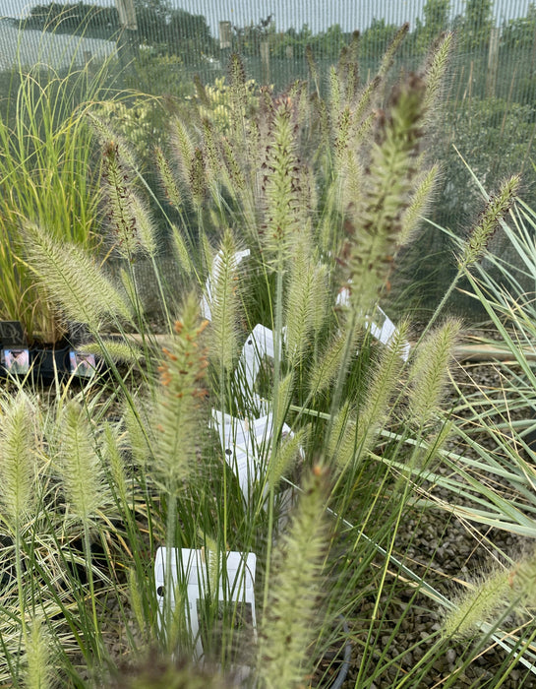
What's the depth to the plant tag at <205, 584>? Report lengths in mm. Around 502 mm.
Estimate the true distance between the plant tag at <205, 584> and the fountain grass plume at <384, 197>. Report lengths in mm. Around 298 mm.
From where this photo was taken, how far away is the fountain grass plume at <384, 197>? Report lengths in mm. Around 334 mm.
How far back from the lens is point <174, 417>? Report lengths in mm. Around 346 mm.
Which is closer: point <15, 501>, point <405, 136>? Point <405, 136>.
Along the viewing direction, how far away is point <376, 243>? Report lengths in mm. Around 345 mm.
